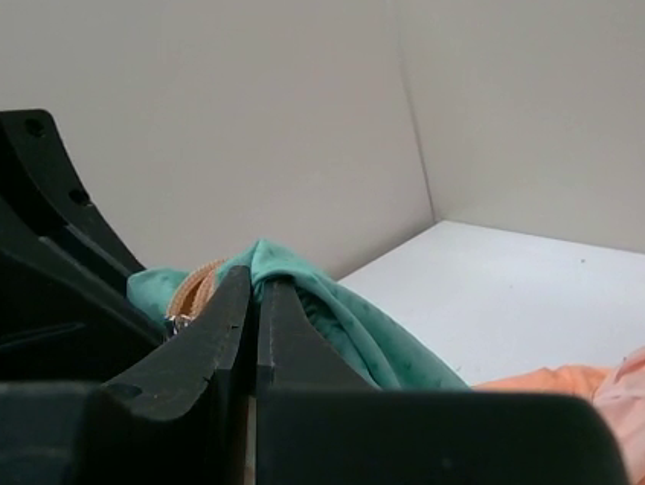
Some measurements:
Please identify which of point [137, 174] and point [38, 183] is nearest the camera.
point [38, 183]

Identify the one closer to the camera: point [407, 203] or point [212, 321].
point [212, 321]

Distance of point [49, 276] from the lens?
approximately 16.5 cm

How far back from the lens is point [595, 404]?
approximately 52.5 cm

